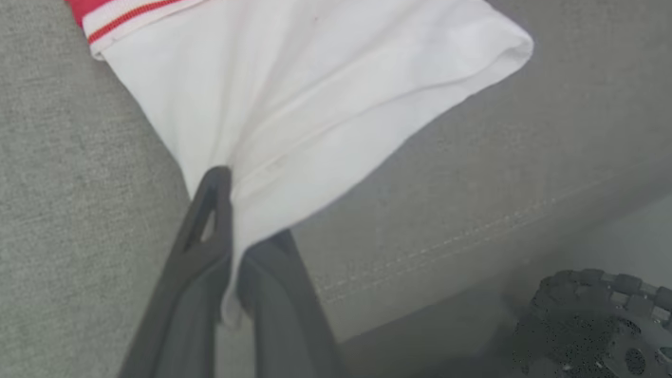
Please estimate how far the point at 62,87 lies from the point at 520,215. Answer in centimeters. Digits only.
24.4

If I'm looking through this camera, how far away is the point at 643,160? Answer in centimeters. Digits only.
31.7

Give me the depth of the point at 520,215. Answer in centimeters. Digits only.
28.0

